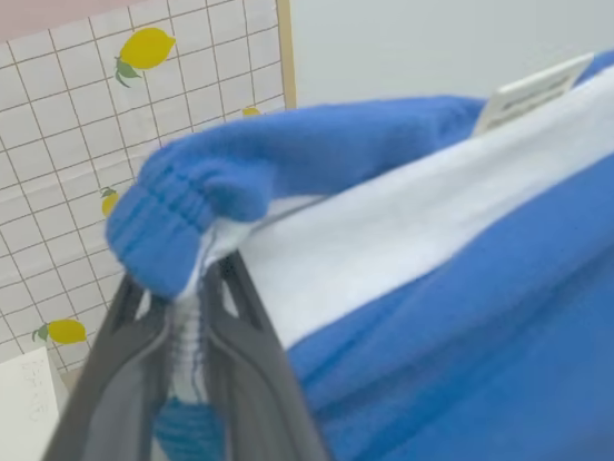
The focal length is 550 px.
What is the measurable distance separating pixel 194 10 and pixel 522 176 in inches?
24.61

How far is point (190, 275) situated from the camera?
3.58 inches

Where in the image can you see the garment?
(511, 297)

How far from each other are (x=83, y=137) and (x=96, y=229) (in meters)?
0.15

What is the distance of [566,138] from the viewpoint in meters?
0.15

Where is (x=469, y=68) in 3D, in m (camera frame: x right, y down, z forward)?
(0.337, -0.350, 1.286)

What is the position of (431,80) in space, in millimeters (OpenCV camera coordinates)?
(250, -317, 1240)

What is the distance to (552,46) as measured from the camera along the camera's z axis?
1.38 m

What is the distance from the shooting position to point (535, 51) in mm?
1366

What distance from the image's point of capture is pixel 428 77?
123.3cm

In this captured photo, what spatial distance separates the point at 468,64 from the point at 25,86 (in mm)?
968

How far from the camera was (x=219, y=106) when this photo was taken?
766mm

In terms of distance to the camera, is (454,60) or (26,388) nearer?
(26,388)

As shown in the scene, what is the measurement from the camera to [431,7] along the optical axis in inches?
44.79

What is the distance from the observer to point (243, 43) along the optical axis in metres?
0.74

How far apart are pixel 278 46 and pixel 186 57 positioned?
0.14 meters

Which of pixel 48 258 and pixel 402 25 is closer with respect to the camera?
pixel 48 258
